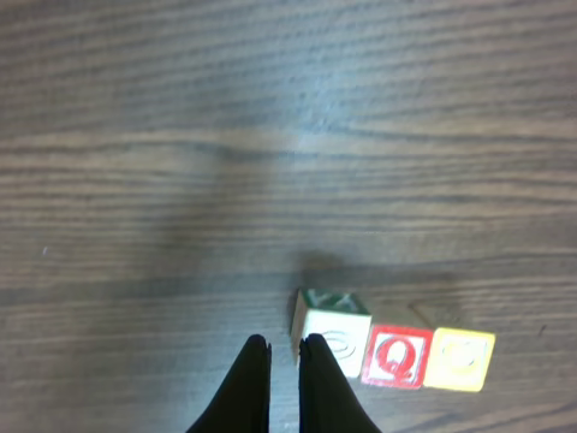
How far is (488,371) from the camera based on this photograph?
0.728ft

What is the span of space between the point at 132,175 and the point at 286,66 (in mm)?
90

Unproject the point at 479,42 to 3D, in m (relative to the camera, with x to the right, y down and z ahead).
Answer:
(0.093, -0.085, 0.191)

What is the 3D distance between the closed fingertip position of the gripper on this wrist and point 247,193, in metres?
0.11

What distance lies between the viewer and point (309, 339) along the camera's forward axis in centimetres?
8.9

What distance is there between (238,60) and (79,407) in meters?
0.20

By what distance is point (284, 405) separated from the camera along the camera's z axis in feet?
0.70

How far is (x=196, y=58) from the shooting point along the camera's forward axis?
0.18 metres

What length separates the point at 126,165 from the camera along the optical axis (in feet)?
0.61

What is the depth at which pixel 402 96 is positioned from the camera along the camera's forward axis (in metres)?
0.19

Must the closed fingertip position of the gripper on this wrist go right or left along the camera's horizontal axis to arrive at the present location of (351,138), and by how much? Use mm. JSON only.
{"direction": "right", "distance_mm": 34}

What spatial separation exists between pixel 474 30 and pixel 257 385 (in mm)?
196

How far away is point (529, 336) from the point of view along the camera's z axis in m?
0.22

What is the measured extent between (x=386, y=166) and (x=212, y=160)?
0.285 feet

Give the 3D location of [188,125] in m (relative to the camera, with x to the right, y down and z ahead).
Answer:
(-0.048, -0.043, 0.186)

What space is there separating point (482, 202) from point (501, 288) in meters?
0.05

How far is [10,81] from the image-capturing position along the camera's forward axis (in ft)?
0.58

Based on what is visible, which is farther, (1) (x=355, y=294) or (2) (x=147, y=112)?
(1) (x=355, y=294)

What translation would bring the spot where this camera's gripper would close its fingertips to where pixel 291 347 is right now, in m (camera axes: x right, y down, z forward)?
(0.004, 0.034, 0.109)

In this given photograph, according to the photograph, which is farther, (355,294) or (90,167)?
(355,294)

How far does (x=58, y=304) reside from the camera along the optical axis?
194mm

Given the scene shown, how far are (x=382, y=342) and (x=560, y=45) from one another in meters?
0.17

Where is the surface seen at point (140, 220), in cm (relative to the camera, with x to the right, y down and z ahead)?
(-7.3, 0.2, 19.1)

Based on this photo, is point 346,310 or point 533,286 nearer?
point 346,310

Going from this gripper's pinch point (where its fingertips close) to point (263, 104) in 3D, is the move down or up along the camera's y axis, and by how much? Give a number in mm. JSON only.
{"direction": "up", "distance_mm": 88}
